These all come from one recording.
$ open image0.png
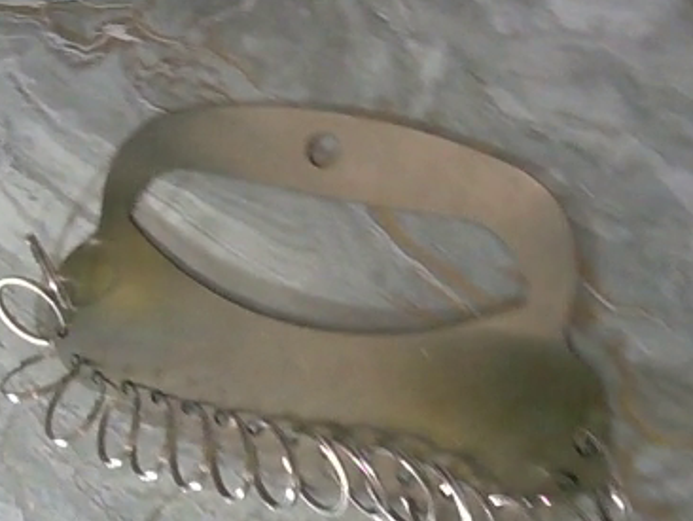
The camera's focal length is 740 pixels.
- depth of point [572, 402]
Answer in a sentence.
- The depth is 15.9 centimeters.
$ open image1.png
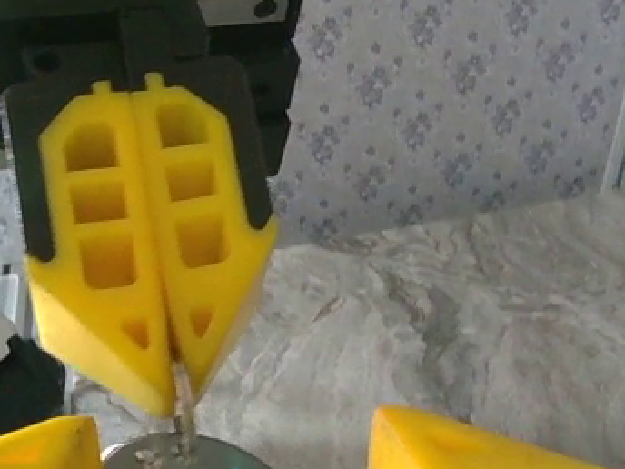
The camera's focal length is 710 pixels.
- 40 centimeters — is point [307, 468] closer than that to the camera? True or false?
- False
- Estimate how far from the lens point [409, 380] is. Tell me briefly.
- Roughly 67.3 centimeters from the viewpoint.
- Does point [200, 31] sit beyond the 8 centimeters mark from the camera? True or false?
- True
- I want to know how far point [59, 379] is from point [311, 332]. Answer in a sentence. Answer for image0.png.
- The distance is about 8.2 centimeters.
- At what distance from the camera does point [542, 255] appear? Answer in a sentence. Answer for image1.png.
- It's about 82.5 centimeters away.
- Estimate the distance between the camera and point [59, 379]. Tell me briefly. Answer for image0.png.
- 20.9 centimeters or so.
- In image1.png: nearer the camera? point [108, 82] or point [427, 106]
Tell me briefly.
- point [108, 82]
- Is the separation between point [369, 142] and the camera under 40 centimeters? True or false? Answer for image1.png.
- False
